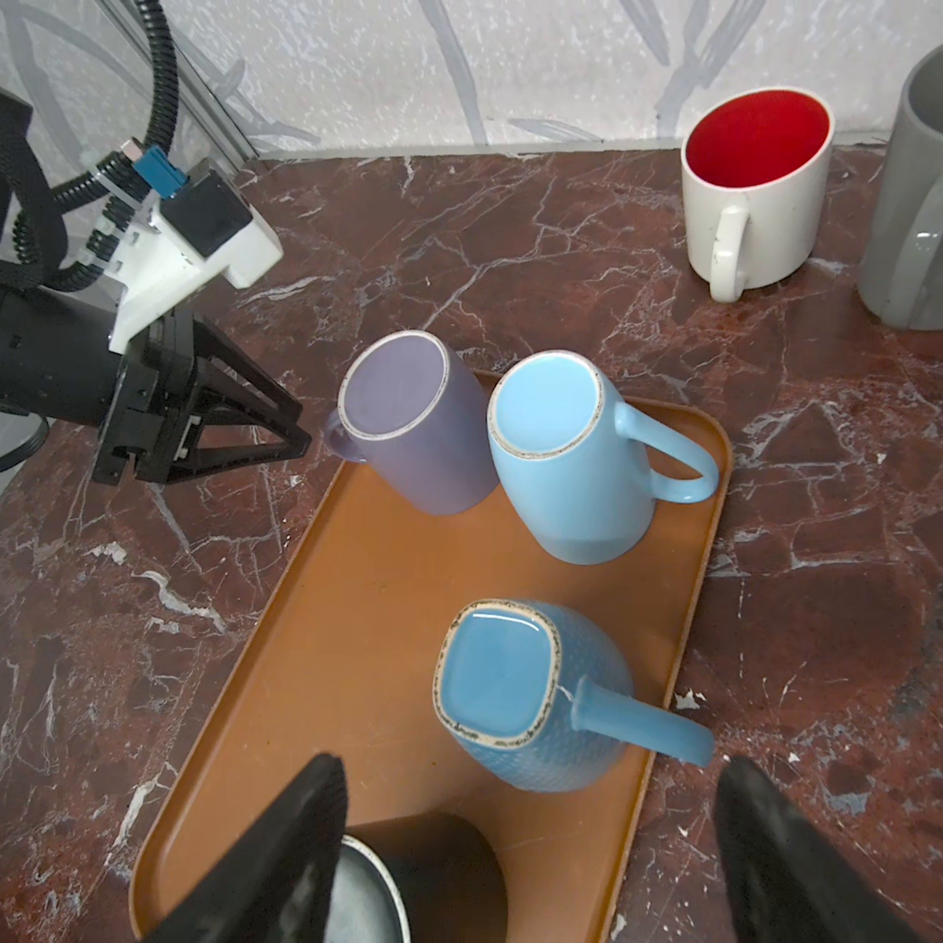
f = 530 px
1. Which should a helper touch first if told to work through the objects from left to right in this photo, the lilac ceramic mug at x=409, y=420 or the white ceramic mug at x=754, y=155? Return JSON.
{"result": "the lilac ceramic mug"}
2. Trading the positions of the lilac ceramic mug at x=409, y=420 and the white ceramic mug at x=754, y=155, which of them, the lilac ceramic mug at x=409, y=420 or the white ceramic mug at x=754, y=155, moves to the right? Return JSON.
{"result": "the lilac ceramic mug"}
